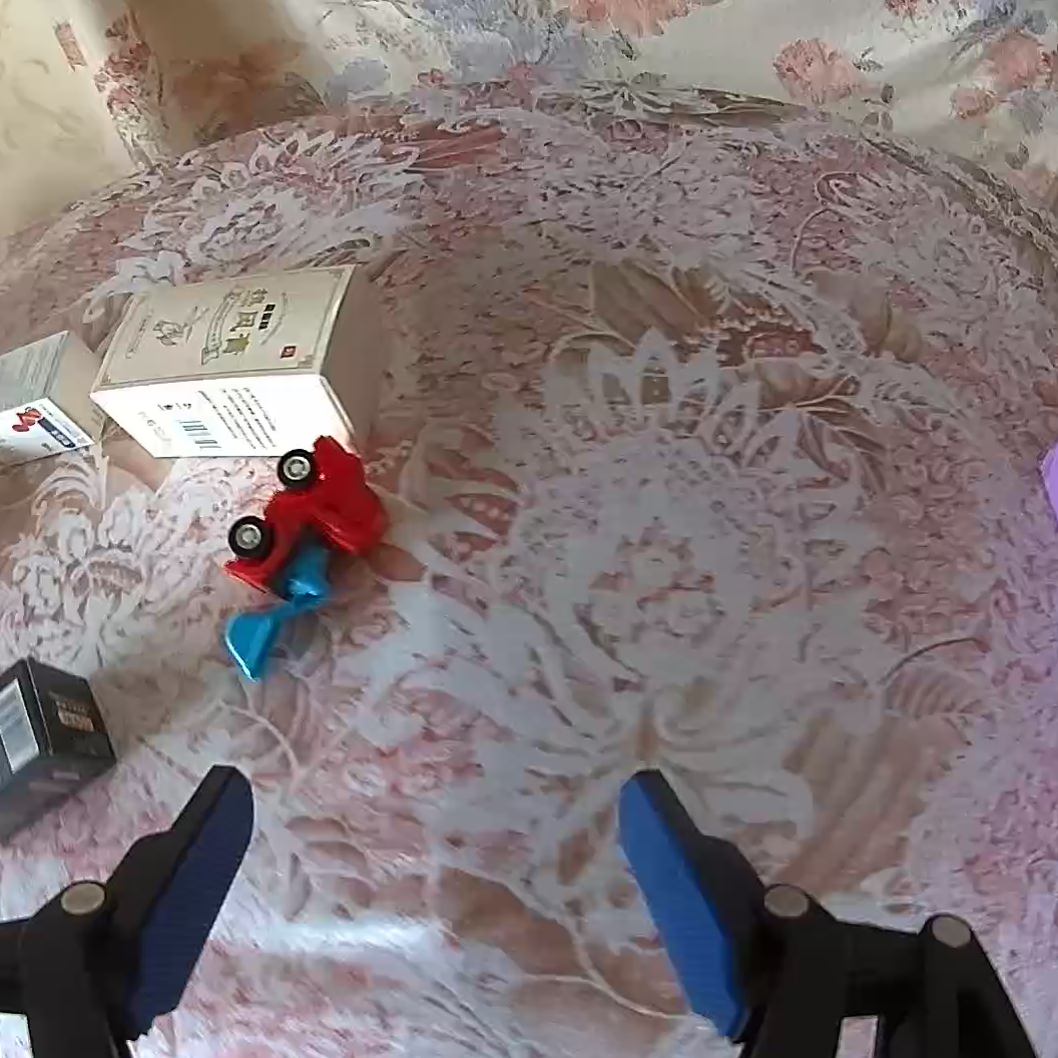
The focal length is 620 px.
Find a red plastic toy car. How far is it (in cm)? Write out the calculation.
Position in the image: (325, 498)
Endpoints: (232, 553), (364, 482)
Size in pixels = sqrt((364 - 232)**2 + (553 - 482)**2) = 150 px
Physical size ~ 4.6 cm
Distance from the camera = focal length * physical size / size in pixels = 620 * 4.6 / 150 = 19.0 cm
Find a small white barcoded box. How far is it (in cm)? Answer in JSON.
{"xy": [24, 403], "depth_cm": 20.4}
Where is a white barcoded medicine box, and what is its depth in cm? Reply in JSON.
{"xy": [257, 362], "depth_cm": 17.6}
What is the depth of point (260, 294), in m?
0.183
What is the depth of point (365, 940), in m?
0.168
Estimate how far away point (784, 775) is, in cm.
16.5
